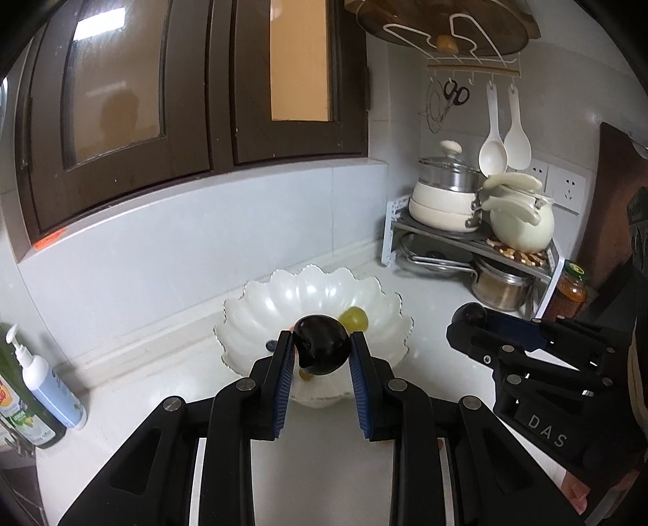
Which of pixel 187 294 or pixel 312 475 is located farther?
pixel 187 294

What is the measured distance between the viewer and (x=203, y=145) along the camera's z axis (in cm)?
34.5

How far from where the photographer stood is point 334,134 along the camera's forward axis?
505 mm

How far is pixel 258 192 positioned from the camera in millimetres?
382

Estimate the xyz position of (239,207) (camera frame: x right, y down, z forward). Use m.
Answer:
(-0.130, -0.107, 0.373)

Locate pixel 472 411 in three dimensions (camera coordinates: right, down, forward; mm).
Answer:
(46, 41, 57)

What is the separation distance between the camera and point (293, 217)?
0.450 meters

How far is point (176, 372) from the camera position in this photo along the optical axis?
0.329m

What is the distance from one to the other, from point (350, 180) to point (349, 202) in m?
0.050

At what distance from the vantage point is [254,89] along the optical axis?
1.143 feet

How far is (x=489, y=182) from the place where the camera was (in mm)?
389

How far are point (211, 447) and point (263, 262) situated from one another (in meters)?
0.412

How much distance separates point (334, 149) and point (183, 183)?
341 millimetres

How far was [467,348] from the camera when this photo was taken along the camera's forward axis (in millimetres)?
125

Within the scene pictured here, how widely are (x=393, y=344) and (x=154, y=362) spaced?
0.394 m

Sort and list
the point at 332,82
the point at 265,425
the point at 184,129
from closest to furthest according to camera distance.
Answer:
1. the point at 265,425
2. the point at 184,129
3. the point at 332,82

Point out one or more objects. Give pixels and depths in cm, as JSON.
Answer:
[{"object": "white scalloped bowl", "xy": [258, 311], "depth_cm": 41.8}, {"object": "dark plum", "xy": [322, 344], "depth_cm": 10.8}]

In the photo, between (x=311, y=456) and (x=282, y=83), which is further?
(x=282, y=83)
